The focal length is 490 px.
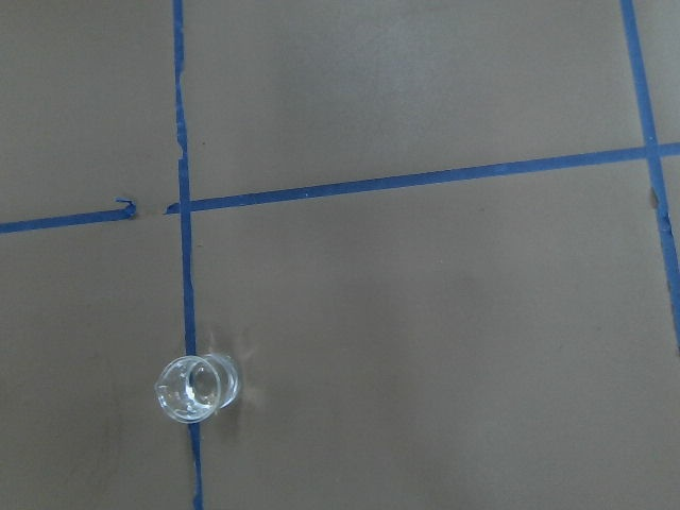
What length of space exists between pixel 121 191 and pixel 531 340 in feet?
1.267

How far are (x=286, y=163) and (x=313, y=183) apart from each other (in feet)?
0.104

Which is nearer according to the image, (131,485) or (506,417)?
(506,417)

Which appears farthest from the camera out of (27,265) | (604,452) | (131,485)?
(27,265)

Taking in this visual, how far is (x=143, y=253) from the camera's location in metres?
0.449

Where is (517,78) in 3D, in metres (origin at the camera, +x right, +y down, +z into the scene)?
(0.152, -0.151, 0.422)

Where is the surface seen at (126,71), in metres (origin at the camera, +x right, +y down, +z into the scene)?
(-0.206, -0.175, 0.472)

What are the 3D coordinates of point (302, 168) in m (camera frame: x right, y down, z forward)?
(-0.035, -0.076, 0.438)

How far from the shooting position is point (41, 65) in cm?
48.6

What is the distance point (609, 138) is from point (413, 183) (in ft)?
0.538

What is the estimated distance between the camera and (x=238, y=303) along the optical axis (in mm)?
433

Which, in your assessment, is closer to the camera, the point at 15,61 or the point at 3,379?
the point at 3,379

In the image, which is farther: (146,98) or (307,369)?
(146,98)

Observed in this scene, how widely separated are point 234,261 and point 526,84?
29.6cm

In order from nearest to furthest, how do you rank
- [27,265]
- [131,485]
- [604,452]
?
[604,452], [131,485], [27,265]

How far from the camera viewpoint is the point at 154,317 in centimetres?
44.1

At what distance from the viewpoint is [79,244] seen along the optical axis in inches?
18.06

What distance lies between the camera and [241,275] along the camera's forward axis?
0.435 metres

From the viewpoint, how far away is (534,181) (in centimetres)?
41.1

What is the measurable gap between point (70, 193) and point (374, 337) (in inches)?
12.45

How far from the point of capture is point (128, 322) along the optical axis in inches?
17.49

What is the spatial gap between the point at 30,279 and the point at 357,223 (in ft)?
1.027

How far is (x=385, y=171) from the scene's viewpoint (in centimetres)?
42.8
